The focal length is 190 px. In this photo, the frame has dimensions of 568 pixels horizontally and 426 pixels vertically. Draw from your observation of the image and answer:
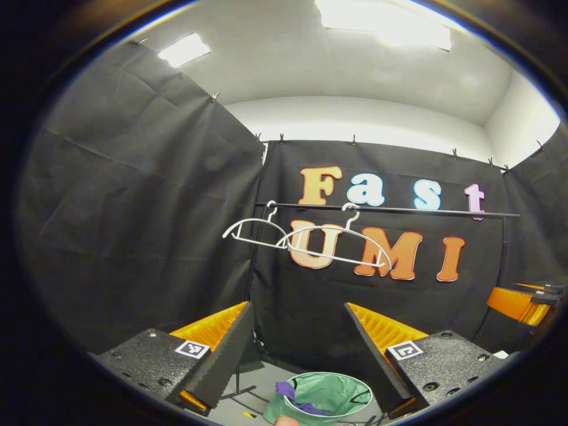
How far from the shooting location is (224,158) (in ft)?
3.46

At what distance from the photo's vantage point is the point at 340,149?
3.923 feet

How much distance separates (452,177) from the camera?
845mm

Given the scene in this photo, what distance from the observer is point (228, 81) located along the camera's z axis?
1968 millimetres

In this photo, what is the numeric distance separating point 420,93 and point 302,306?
114.21 inches

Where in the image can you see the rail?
[397,210]

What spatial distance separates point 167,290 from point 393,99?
10.199ft

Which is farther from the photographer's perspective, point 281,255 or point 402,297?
point 281,255

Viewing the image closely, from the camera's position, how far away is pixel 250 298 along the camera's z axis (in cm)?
111.5

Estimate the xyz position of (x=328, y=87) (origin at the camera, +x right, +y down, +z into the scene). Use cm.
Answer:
(53.7, -190.6, 194.0)

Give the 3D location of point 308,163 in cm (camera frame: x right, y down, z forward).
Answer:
(16.3, -38.9, 124.5)

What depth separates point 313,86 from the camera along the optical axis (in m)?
1.98

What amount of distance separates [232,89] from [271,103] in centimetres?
65.2

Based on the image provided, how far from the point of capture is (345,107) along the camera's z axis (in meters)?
1.99

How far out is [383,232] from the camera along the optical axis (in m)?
0.94

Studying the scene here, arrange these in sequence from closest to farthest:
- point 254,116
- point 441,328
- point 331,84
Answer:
point 441,328, point 331,84, point 254,116

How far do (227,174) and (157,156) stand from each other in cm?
47.3

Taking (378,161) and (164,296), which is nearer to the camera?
(164,296)
